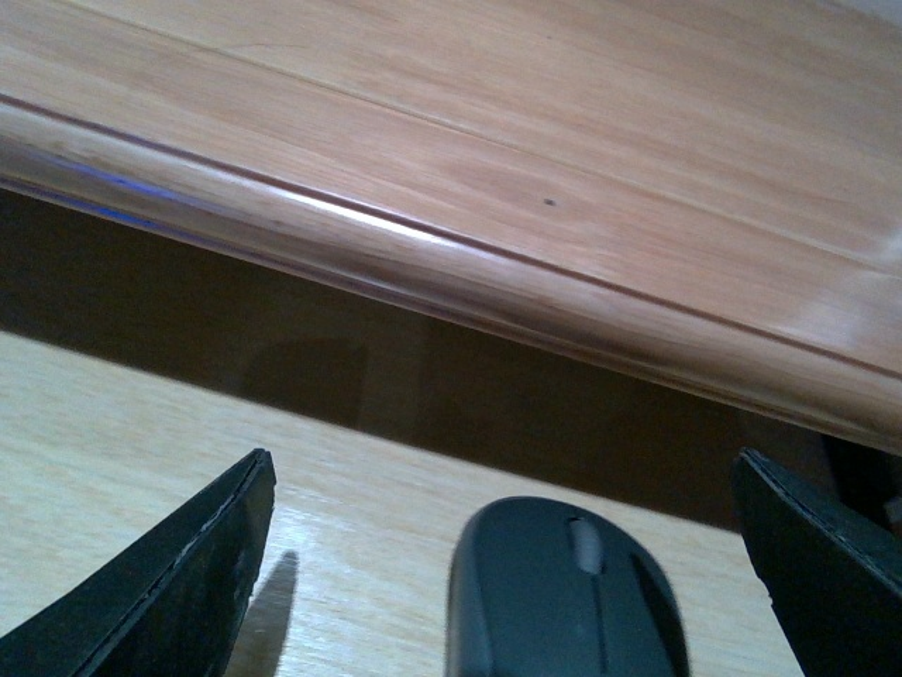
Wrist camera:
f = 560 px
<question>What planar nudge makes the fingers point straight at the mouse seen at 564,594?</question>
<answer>Move the gripper 1.8 cm to the right and 4.5 cm down.</answer>
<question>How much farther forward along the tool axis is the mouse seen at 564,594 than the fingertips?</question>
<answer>Something like 0.8 cm.</answer>
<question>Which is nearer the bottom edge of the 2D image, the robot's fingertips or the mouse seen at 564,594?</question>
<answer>The mouse seen at 564,594 is nearer the bottom of the 2D image than the robot's fingertips.</answer>
